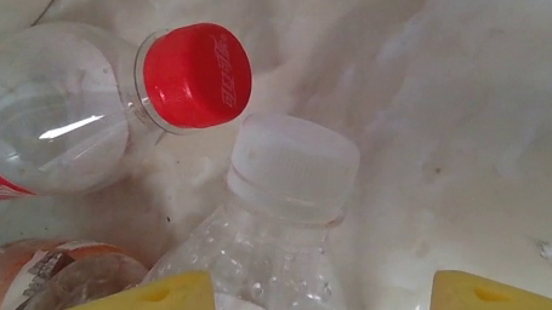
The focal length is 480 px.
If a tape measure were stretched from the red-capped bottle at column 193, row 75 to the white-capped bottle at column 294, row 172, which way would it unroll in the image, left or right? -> Right
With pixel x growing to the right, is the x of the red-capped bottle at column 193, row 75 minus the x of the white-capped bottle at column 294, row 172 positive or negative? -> Negative
